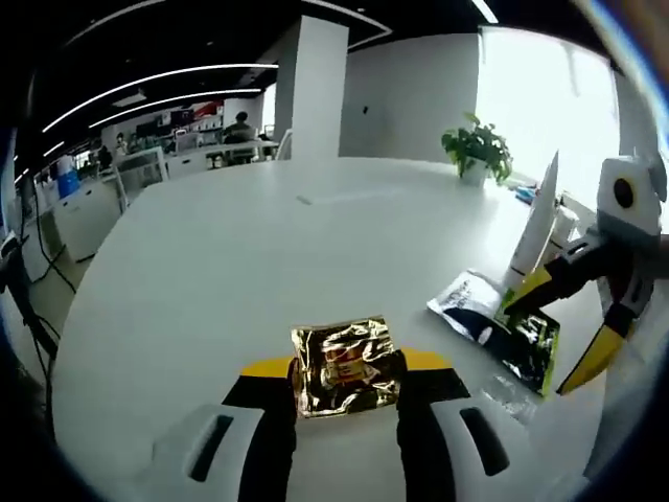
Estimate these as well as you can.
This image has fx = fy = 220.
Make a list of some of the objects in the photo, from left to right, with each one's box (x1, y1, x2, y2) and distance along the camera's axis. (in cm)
white cabinet: [167, 151, 207, 180], 159.7 cm
white chair: [276, 129, 293, 160], 169.6 cm
green potted plant: [441, 113, 512, 187], 78.5 cm

